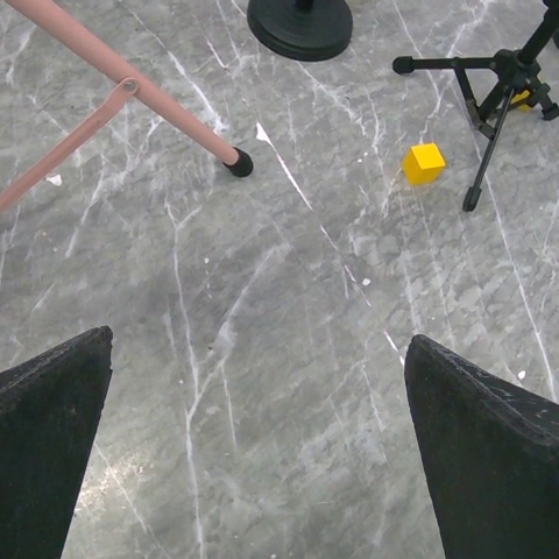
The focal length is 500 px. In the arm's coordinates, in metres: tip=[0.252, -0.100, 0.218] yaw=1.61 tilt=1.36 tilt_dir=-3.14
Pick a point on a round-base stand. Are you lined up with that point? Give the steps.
Round-base stand: at (302, 28)
Going straight down, the gripper lands at: (214, 449)
Error right in the image ≈ 0.057 m
Error up in the image ≈ 0.396 m
Image right, in the arm's axes = (cos(yaw), sin(yaw)) = (cos(1.61), sin(1.61)) = (-0.039, 0.999)
Image up, in the arm's axes = (-sin(yaw), cos(yaw)) = (-0.999, -0.039)
Move = error right * image right + error up * image up = 0.057 * (-0.039, 0.999) + 0.396 * (-0.999, -0.039) = (-0.398, 0.041) m
New position = tip + move = (0.252, -0.100) + (-0.398, 0.041) = (-0.146, -0.059) m
Length of the move = sqrt((-0.398)^2 + 0.041^2) = 0.400 m
Lined up (within 0.02 m)? 0.400 >= 0.02, so no
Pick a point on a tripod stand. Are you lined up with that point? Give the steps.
Tripod stand: at (514, 64)
Going straight down, the gripper lands at: (214, 449)
Error right in the image ≈ 0.224 m
Error up in the image ≈ 0.304 m
Image right, in the arm's axes = (cos(yaw), sin(yaw)) = (cos(1.61), sin(1.61)) = (-0.039, 0.999)
Image up, in the arm's axes = (-sin(yaw), cos(yaw)) = (-0.999, -0.039)
Move = error right * image right + error up * image up = 0.224 * (-0.039, 0.999) + 0.304 * (-0.999, -0.039) = (-0.312, 0.212) m
New position = tip + move = (0.252, -0.100) + (-0.312, 0.212) = (-0.060, 0.112) m
Length of the move = sqrt((-0.312)^2 + 0.212^2) = 0.377 m
Lined up (within 0.02 m)? 0.377 >= 0.02, so no
